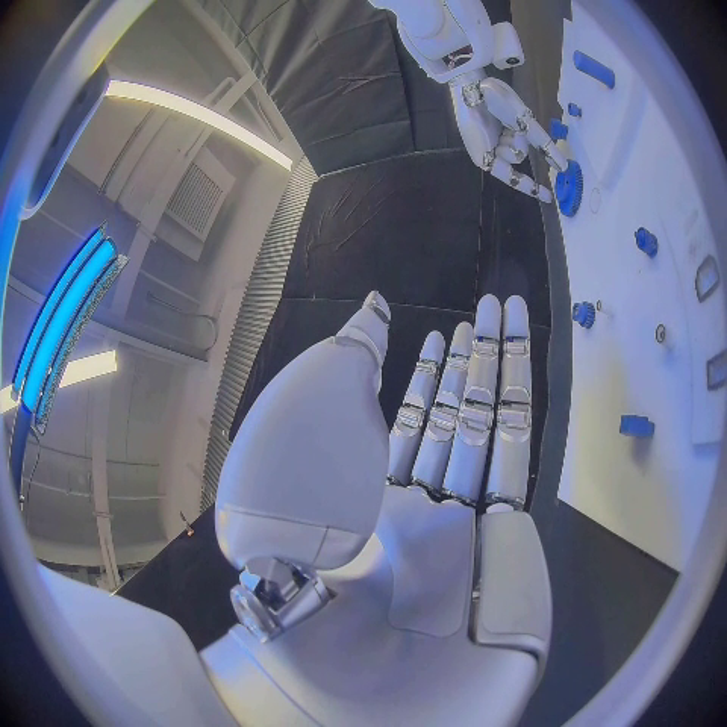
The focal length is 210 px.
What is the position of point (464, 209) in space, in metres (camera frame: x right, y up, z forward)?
(0.384, 0.494, 0.685)

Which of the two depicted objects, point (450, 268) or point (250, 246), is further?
point (250, 246)

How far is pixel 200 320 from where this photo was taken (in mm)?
1289

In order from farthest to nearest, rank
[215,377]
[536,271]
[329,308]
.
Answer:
[215,377] > [329,308] > [536,271]

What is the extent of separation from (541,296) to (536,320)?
75 mm

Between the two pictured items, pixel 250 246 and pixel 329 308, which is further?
pixel 250 246

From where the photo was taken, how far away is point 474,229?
659 millimetres

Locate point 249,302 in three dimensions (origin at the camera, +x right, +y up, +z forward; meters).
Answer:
(-0.779, 0.332, 1.215)

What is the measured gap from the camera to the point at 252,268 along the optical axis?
4.216ft

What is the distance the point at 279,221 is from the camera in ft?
4.066

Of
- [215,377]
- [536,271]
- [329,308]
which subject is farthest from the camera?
[215,377]

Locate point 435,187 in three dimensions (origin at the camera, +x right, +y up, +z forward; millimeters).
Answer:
(296, 621, 751)

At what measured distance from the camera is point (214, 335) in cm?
128.3

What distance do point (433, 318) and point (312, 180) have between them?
114.4 cm

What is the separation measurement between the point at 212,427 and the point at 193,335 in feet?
1.975

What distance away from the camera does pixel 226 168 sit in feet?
4.087

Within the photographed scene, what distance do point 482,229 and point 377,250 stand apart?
426mm

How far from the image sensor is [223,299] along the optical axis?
1289mm

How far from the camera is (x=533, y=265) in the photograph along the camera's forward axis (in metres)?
0.553

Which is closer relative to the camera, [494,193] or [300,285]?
[494,193]

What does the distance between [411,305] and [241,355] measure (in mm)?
1030

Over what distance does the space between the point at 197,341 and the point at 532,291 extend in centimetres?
195.8

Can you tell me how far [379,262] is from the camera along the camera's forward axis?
810 millimetres
